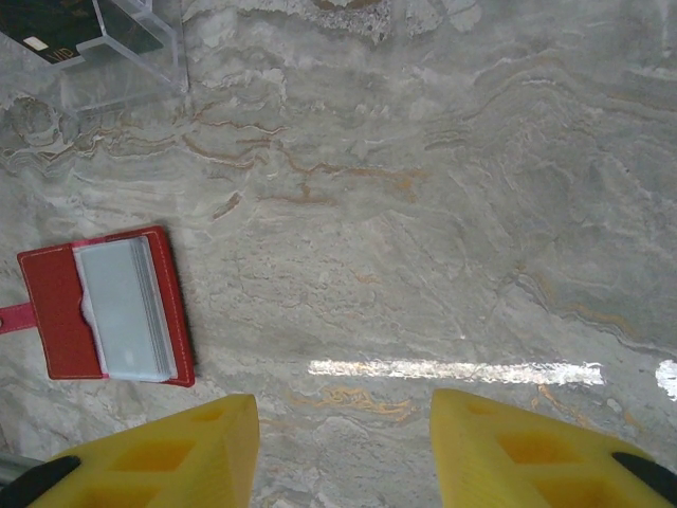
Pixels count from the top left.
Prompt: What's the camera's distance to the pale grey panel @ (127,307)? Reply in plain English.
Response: About 0.270 m.

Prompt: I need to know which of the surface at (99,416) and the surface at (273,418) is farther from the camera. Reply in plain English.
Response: I'd go with the surface at (99,416).

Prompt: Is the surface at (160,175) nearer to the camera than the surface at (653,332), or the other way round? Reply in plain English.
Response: The surface at (653,332) is closer.

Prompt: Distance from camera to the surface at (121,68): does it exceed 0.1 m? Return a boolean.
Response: True

